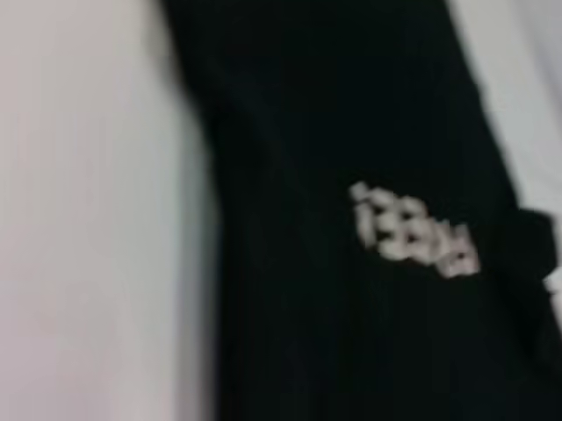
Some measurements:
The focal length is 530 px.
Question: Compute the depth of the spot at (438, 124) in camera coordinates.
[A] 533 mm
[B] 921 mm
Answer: [A] 533 mm

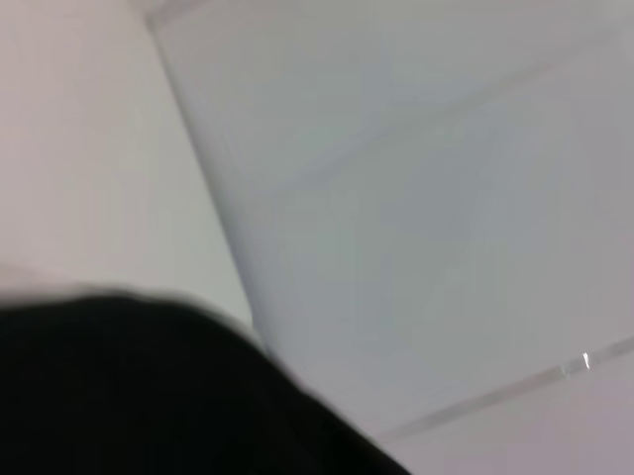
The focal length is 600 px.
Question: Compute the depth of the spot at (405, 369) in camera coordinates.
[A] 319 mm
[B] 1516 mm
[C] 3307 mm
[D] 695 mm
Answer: [D] 695 mm

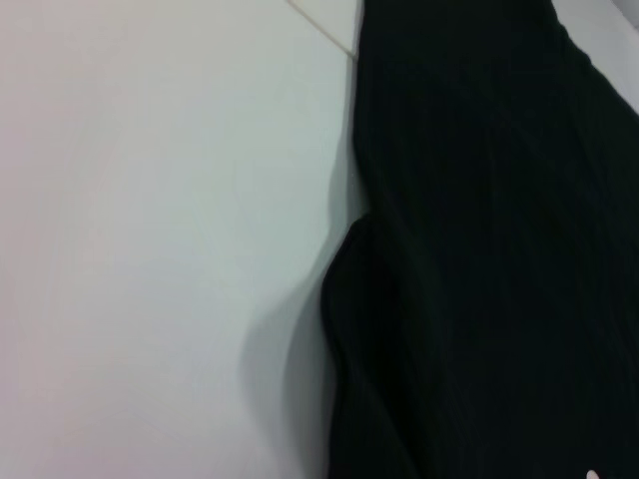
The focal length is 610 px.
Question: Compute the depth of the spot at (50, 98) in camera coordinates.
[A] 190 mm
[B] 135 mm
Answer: [A] 190 mm

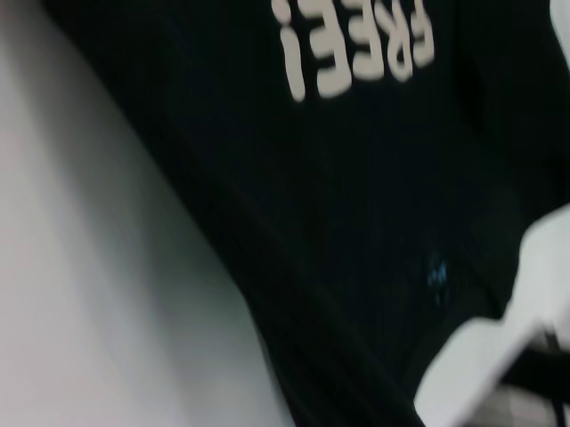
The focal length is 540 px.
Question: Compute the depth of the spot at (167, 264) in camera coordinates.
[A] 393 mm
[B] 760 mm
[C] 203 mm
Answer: [C] 203 mm

